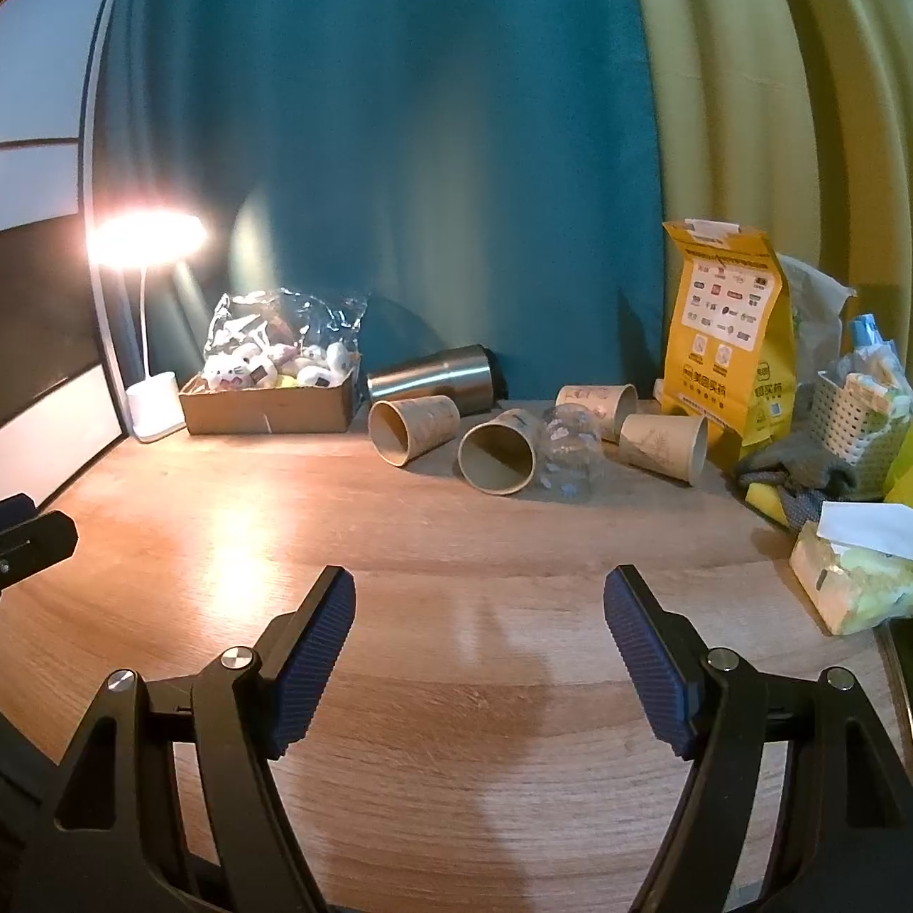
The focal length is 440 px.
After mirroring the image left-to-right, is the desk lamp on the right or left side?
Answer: right
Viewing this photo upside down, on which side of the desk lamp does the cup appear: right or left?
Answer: left
